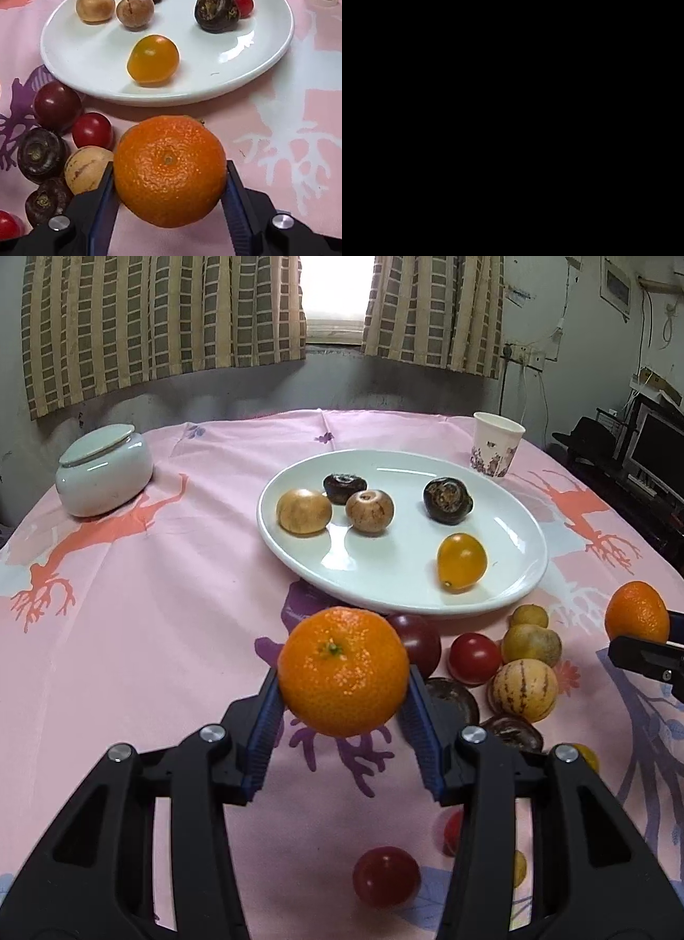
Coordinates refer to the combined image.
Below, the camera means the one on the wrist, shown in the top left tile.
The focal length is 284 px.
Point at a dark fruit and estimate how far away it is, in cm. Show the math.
Location: (216, 11)
Opposite edges: (194, 18), (236, 4)
Size in the image = √((236 - 194)² + (18 - 4)²) = 44 px
Physical size ≈ 4.4 cm
Distance = focal length × physical size / size in the image = 284 × 4.4 / 44 = 28.4 cm
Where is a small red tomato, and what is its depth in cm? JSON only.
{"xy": [242, 2], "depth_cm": 28.5}
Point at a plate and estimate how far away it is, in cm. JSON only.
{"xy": [83, 68], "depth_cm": 26.1}
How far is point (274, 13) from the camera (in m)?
0.273
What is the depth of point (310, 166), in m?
0.177
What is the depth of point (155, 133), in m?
0.107
